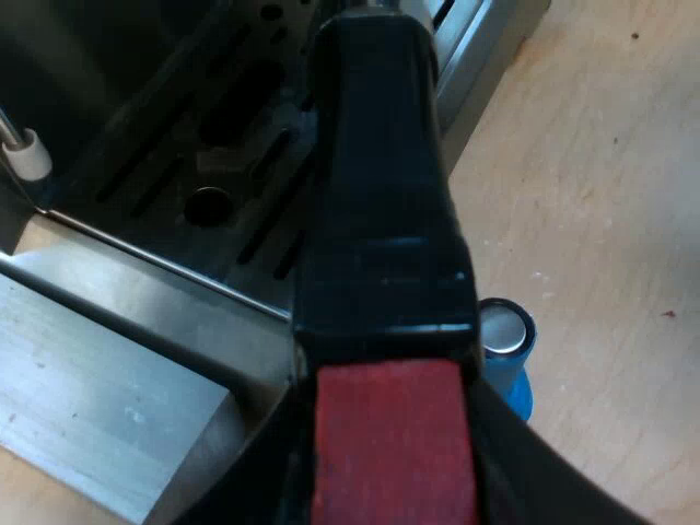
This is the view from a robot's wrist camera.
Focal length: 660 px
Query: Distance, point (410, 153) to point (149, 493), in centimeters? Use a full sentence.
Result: Going straight from point (410, 153) to point (149, 493) covers 15.6 cm.
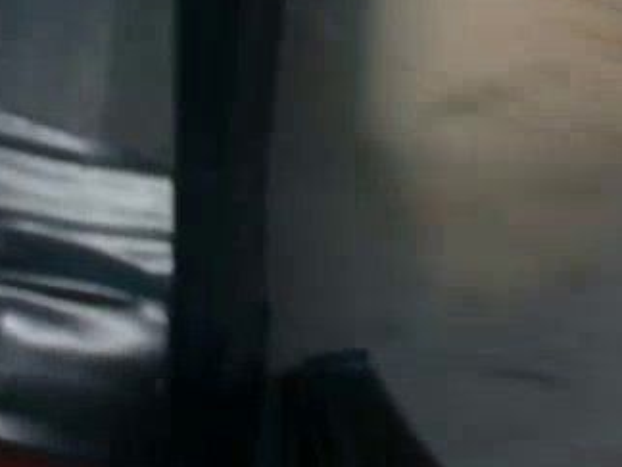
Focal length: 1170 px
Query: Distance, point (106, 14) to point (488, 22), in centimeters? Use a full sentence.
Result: Going straight from point (106, 14) to point (488, 22) covers 3.4 cm.
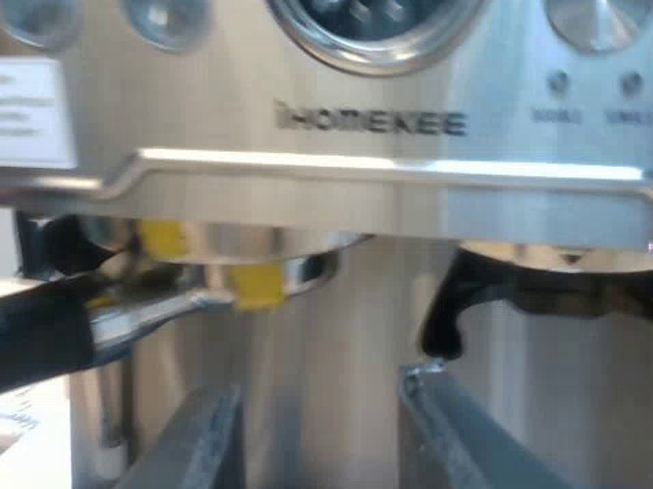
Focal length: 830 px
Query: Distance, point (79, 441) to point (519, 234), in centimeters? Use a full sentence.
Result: Going straight from point (79, 441) to point (519, 234) covers 26.2 cm.
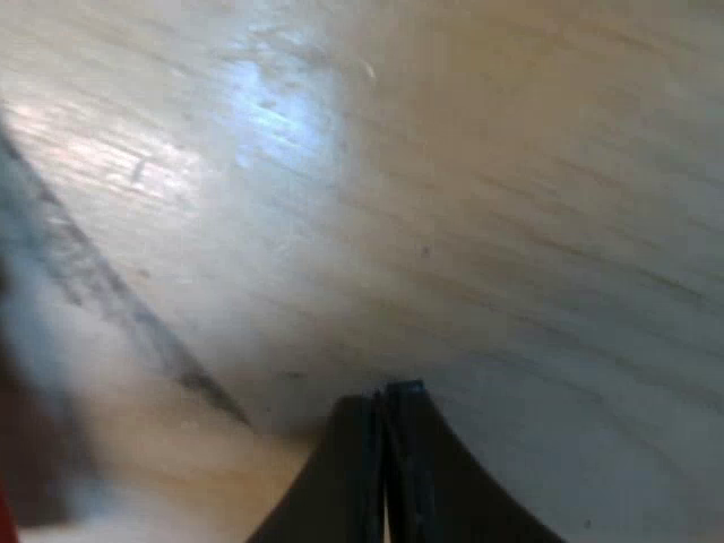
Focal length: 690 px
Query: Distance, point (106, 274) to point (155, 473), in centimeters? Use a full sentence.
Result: Going straight from point (106, 274) to point (155, 473) covers 4.0 cm.
